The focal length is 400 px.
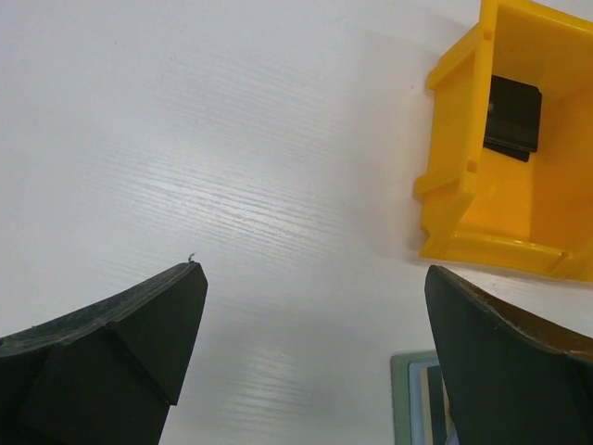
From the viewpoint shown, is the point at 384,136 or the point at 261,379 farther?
the point at 384,136

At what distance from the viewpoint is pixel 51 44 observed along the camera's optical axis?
0.284m

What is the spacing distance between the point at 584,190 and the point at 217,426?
303 millimetres

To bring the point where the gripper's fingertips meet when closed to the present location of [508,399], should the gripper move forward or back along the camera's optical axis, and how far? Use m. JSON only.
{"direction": "back", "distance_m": 0.073}

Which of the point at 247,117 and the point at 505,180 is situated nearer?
the point at 247,117

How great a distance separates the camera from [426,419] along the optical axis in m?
0.291

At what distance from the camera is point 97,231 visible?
27.4 centimetres

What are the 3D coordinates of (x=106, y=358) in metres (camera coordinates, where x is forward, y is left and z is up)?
(0.087, 0.040, -0.029)

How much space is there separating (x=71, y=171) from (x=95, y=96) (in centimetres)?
5.4

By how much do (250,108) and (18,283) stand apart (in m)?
0.190

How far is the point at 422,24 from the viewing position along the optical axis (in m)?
0.330

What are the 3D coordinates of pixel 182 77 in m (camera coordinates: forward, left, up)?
(0.294, 0.081, 0.104)

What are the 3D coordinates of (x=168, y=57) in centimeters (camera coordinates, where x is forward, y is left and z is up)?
(29.5, 9.1, 11.8)

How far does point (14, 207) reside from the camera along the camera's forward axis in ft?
0.882

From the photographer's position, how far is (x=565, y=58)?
0.286 m

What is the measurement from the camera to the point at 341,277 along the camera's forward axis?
296mm

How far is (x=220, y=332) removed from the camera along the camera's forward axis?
279 mm

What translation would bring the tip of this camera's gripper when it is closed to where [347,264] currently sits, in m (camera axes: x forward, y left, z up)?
(0.148, -0.032, -0.013)

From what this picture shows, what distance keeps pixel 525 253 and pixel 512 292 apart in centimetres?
5.8

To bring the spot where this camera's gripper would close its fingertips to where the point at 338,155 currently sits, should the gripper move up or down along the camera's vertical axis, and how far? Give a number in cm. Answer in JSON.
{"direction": "up", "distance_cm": 6.9}

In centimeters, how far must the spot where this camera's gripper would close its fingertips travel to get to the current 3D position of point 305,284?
14.4

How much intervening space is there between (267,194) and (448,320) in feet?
0.646

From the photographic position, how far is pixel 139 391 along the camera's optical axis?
0.334 ft

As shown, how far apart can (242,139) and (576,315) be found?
312mm

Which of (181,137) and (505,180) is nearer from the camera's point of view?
(181,137)
